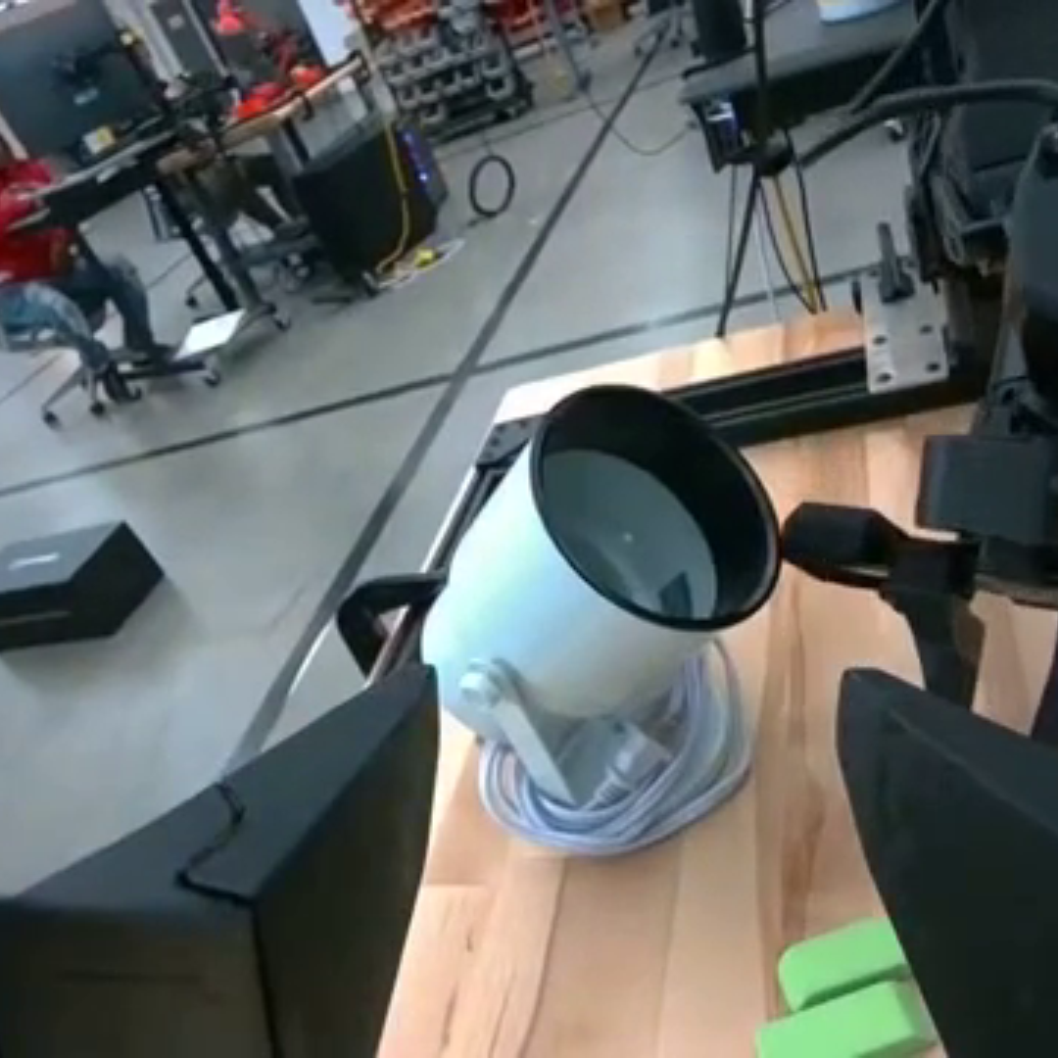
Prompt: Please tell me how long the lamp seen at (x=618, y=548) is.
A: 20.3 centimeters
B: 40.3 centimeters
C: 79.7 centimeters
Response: A

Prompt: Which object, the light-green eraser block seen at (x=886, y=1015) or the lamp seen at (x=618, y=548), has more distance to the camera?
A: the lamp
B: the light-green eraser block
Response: A

